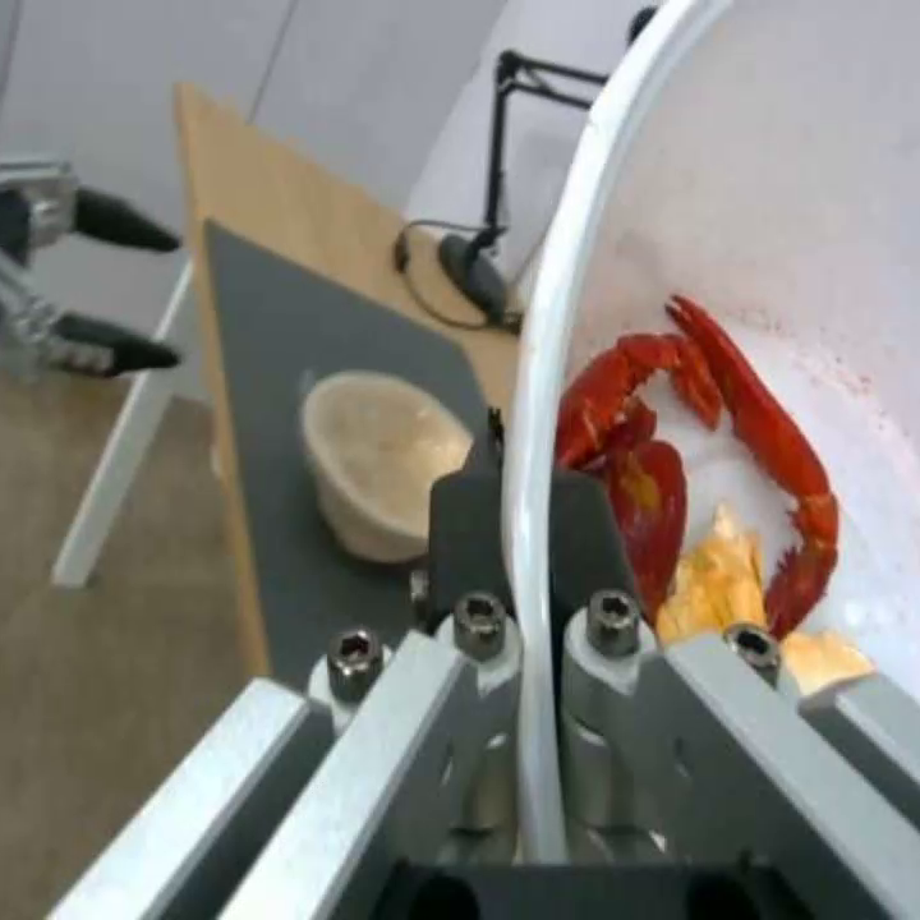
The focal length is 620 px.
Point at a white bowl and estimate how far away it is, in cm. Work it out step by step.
Position in the image: (380, 436)
Endpoints: (337, 539), (405, 381)
Apparent size = sqrt((405 - 337)^2 + (539 - 381)^2) = 172 px
True size: about 15.2 cm
Depth = focal length * true size / apparent size = 620 * 15.2 / 172 = 54.8 cm
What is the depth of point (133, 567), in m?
1.251
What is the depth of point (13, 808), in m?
0.919
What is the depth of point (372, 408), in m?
0.593
